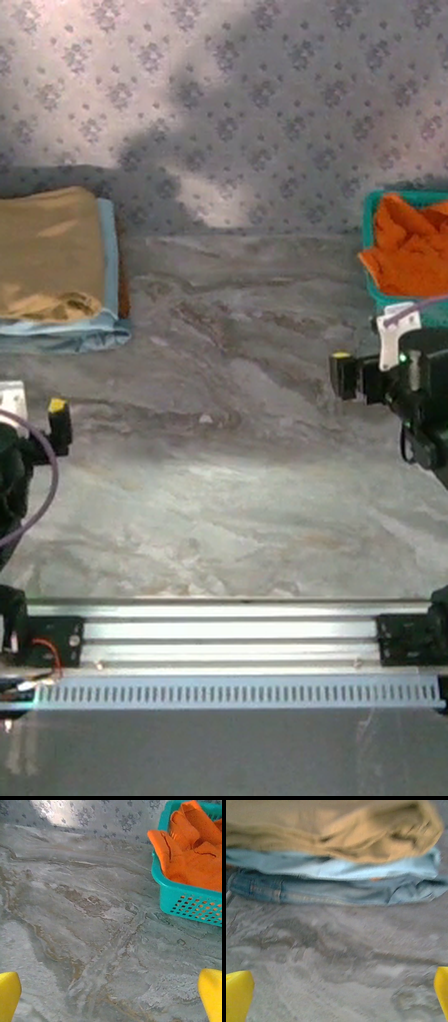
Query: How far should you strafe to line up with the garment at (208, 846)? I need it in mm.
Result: right by 199 mm
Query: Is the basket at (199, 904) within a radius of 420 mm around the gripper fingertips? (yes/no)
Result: yes
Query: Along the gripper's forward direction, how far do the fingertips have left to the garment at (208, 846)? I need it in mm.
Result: 301 mm
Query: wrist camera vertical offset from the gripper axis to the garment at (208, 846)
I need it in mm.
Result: up by 37 mm
